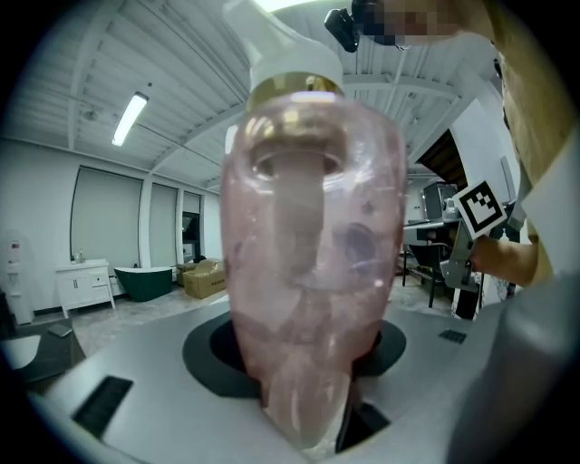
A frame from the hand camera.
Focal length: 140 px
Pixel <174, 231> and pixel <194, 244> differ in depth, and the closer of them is pixel <174, 231>.
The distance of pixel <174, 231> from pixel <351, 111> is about 4.3m.
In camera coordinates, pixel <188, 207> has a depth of 3.4m.
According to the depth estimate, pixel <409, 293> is 1.9m from the camera.
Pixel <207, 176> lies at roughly 3.2m from the camera.
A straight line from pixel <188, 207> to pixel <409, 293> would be 5.6m long.
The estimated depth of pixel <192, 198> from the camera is 3.5m.
